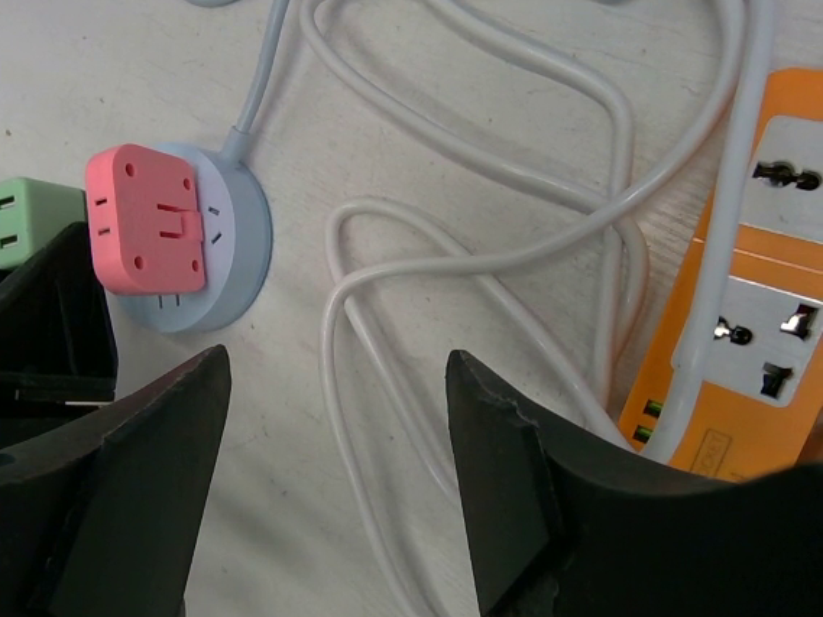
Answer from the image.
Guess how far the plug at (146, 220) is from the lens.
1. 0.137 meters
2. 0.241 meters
2. 0.241 meters
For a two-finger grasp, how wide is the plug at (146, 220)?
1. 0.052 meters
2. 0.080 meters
1. 0.052 meters
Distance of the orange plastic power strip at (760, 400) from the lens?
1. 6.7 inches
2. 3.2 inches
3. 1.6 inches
1. 6.7 inches
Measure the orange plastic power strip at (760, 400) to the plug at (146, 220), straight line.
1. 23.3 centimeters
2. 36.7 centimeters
1. 23.3 centimeters
